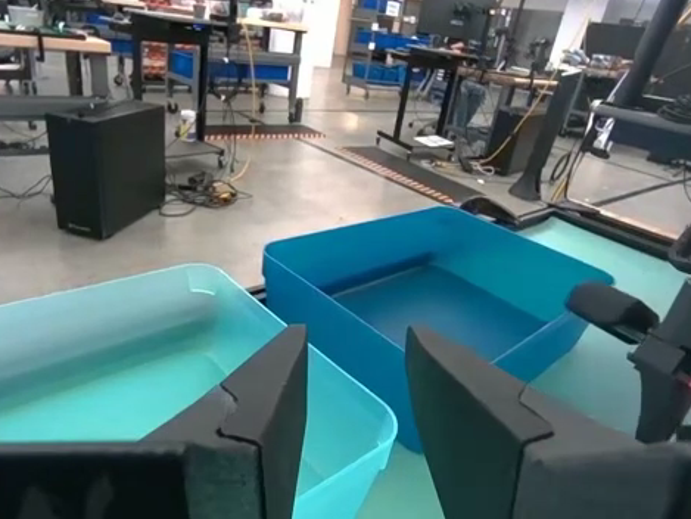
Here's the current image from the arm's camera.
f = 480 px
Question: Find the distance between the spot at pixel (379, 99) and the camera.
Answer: About 6032 millimeters

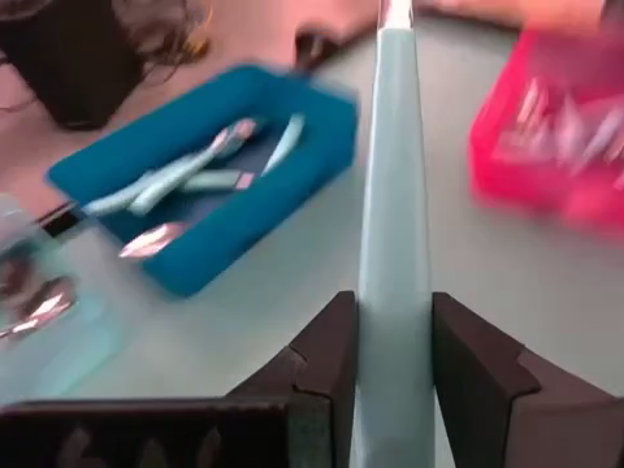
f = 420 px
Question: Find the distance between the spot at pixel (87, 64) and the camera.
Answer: About 2248 millimeters

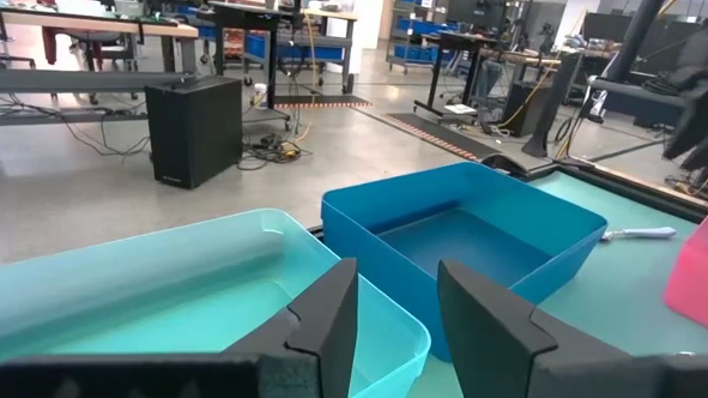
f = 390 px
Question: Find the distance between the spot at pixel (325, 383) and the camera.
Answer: About 62 millimeters

